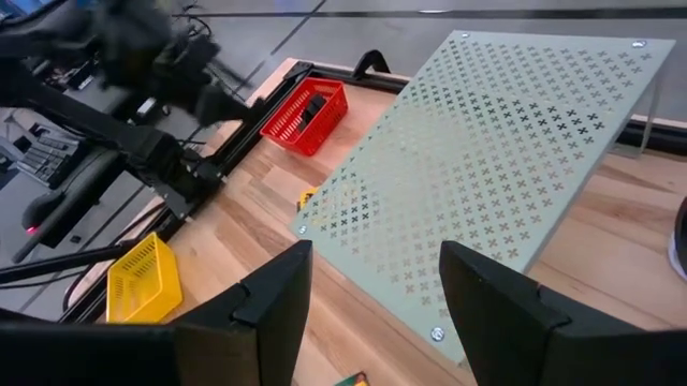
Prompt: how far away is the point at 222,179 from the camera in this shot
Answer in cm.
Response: 73 cm

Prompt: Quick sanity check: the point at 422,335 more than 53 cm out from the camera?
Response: no

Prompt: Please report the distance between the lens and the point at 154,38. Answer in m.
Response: 0.41 m

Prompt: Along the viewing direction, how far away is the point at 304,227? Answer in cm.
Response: 36 cm

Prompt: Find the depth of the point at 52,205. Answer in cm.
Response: 90 cm

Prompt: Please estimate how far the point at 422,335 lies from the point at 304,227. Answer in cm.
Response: 16 cm

